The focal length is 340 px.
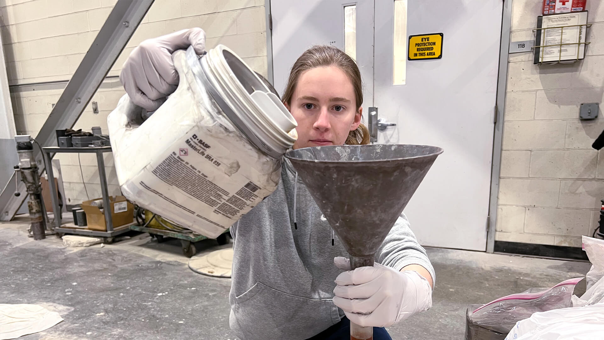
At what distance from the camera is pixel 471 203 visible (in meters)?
2.63

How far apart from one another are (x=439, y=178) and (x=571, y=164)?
86cm

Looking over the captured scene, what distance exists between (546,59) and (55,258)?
3995 mm

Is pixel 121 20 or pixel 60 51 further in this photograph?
pixel 60 51

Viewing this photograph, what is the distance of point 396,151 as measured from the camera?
0.73 metres

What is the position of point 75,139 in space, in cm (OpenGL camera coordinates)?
(-201, 27, -307)

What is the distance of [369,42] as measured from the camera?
2.65 m

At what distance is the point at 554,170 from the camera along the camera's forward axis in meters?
2.44

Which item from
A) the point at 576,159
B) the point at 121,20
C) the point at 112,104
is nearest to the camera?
the point at 576,159

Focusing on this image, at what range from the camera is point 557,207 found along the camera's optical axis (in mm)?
2473

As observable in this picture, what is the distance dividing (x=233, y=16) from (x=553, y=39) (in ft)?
8.11

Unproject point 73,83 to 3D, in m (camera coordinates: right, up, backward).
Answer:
(-2.19, 0.82, -3.29)

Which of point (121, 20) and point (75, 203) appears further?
point (75, 203)

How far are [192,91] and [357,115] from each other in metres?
0.63

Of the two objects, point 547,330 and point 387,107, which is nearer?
point 547,330

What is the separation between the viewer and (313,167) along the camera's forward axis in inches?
23.0

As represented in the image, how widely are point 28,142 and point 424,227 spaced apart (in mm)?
3594

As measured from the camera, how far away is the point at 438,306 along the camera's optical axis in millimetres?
1998

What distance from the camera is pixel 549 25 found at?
7.49 ft

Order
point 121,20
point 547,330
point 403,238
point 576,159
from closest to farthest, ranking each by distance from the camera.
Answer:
point 547,330
point 403,238
point 576,159
point 121,20

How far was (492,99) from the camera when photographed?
2.47 m

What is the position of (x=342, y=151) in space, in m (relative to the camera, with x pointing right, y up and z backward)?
(0.09, 0.04, -0.75)

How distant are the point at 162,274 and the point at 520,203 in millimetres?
2673
